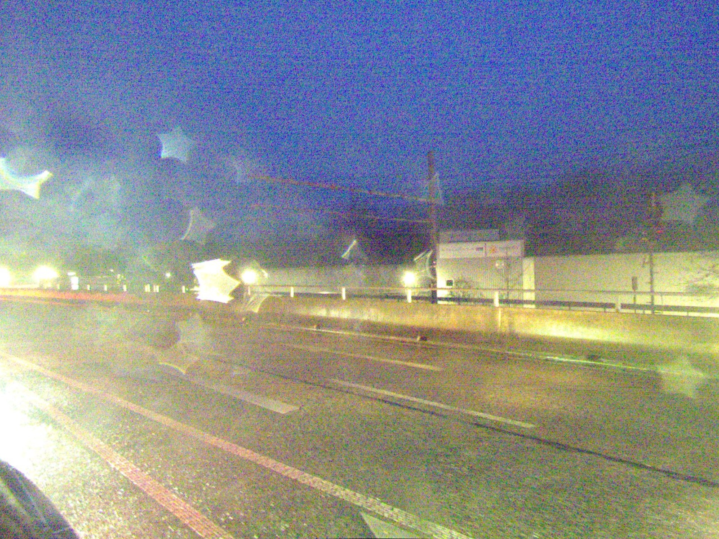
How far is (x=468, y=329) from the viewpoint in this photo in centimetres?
894

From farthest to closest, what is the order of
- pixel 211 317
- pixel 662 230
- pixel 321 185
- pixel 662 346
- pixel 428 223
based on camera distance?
pixel 428 223, pixel 321 185, pixel 211 317, pixel 662 230, pixel 662 346

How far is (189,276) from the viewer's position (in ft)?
227

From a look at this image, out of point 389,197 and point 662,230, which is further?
point 389,197

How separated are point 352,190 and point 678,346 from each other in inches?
752

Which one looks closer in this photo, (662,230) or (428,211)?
(662,230)

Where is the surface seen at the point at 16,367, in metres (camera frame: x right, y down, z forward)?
(-5.81, 1.61, 7.93)

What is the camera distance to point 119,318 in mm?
17675

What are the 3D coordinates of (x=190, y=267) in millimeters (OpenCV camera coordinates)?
(-25535, -310, 69213)

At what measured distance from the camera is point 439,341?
9246mm

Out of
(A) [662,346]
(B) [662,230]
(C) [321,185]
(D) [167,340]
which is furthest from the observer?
(C) [321,185]

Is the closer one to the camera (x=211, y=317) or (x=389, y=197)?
(x=211, y=317)

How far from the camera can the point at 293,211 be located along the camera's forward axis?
836 inches

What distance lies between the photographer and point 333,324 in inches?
461

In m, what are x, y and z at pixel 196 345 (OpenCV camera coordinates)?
(-3.68, 1.67, 10.35)

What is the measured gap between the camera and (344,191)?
2402 centimetres

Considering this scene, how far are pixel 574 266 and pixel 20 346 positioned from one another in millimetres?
41519

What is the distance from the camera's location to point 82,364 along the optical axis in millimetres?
8089

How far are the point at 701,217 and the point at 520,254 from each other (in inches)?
973

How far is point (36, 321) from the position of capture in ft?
56.3

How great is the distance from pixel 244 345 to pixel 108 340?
385 centimetres

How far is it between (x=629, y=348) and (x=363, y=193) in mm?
19105

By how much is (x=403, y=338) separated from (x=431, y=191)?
21290mm
